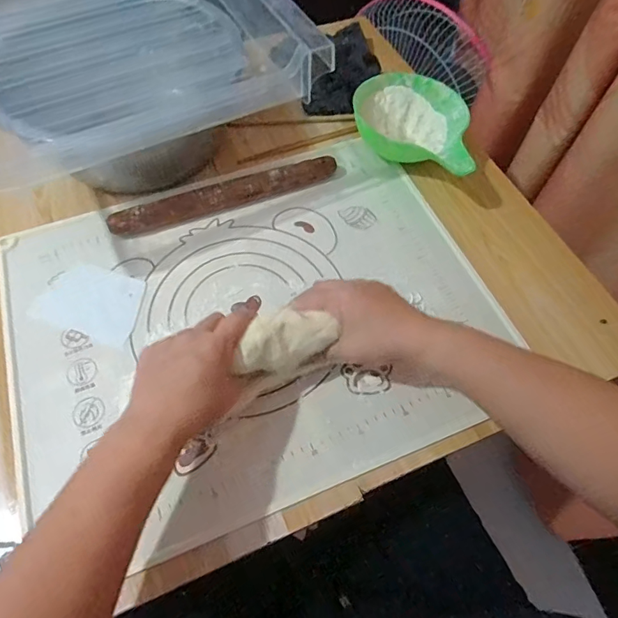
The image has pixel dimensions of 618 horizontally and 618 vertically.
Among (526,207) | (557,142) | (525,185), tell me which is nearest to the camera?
(526,207)

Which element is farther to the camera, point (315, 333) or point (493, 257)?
point (493, 257)

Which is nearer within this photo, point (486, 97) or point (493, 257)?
point (493, 257)

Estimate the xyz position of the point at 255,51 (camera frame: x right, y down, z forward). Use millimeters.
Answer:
(-61, -295, 517)

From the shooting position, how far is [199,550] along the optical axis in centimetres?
38.1

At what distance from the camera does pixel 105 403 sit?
0.441m

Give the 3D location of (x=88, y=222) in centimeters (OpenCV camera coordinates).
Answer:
(-27.1, -10.6, 55.4)

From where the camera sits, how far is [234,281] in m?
0.509

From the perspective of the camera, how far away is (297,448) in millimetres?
418

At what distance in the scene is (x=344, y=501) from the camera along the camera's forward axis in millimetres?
398

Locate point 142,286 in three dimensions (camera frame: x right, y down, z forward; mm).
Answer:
(-186, -25, 504)

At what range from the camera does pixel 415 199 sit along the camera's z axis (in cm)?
57.1

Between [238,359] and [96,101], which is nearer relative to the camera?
[238,359]

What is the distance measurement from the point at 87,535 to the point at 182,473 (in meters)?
0.143

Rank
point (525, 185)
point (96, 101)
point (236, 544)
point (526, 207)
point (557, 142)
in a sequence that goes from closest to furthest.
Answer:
point (236, 544), point (96, 101), point (526, 207), point (557, 142), point (525, 185)

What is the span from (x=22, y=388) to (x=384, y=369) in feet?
1.184

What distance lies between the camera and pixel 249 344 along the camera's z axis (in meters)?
0.384

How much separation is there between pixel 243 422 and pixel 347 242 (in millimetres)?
242

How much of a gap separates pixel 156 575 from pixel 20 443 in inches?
7.05

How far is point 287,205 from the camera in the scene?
56.6 cm

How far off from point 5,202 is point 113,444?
41.7cm

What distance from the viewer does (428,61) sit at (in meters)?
0.822

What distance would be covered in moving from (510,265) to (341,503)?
33.3 cm
